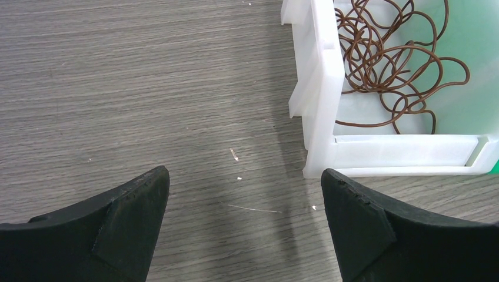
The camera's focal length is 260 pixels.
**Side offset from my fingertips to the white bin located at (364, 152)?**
Right 6.8 centimetres.

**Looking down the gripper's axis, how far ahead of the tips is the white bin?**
0.6 centimetres.

